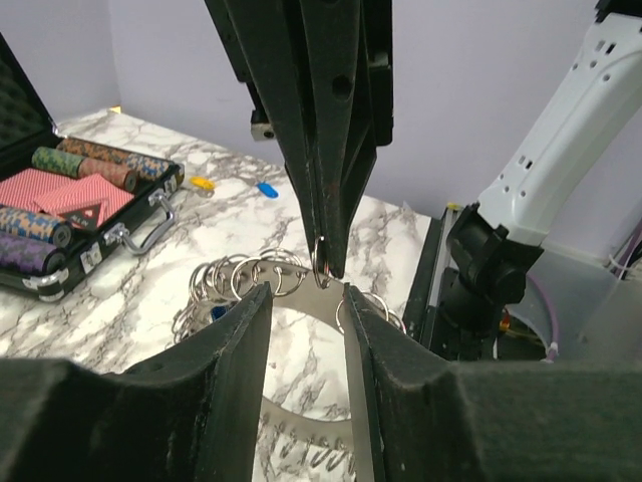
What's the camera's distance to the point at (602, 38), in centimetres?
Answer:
About 31.1 centimetres from the camera.
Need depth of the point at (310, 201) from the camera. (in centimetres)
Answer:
16.8 centimetres.
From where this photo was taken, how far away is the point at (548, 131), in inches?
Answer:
That's 13.5 inches.
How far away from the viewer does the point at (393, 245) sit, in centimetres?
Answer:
60.7 centimetres.
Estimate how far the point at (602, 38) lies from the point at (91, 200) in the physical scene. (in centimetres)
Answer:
The distance is about 57.1 centimetres.
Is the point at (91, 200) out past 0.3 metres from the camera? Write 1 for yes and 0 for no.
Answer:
1
